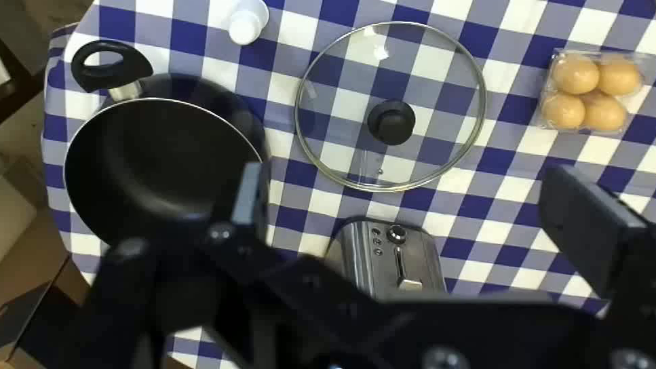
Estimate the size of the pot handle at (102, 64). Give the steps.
Real span ≈ 7.7 cm
Edge pixels: (72, 73), (142, 54)
Span in pixels = √((142 − 72)² + (73 − 54)²) = 73 px
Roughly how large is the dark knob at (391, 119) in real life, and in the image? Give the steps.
Real span ≈ 5.5 cm
Edge pixels: (391, 100), (391, 144)
Span in pixels = 144 − 100 = 44 px
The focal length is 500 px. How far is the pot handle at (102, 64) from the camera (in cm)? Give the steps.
Distance from the camera = focal length × real span ÷ span in pixels = 500 × 7.7 ÷ 73 = 52.7 cm
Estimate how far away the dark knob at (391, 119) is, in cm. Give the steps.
Distance from the camera = focal length × real span ÷ span in pixels = 500 × 5.5 ÷ 44 = 62.5 cm
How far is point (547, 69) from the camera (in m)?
0.624
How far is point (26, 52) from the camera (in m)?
1.417
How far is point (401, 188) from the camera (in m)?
0.707
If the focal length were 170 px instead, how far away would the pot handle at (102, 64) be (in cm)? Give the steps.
Distance from the camera = focal length × real span ÷ span in pixels = 170 × 7.7 ÷ 73 = 17.9 cm
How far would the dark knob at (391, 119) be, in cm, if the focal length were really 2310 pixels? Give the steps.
Distance from the camera = focal length × real span ÷ span in pixels = 2310 × 5.5 ÷ 44 = 288.8 cm
